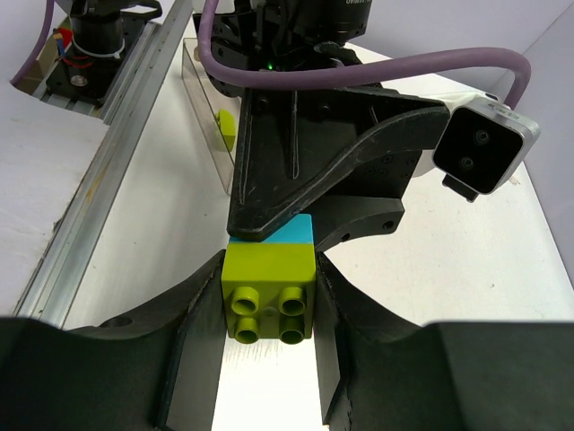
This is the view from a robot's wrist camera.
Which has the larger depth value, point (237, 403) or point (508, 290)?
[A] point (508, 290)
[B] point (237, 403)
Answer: [A]
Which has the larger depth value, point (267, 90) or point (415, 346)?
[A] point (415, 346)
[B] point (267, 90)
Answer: [B]
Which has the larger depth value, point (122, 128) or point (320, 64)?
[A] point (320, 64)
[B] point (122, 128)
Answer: [B]
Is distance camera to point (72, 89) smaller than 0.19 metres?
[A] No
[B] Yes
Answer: [A]
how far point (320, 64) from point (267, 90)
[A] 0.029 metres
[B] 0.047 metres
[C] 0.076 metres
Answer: [C]
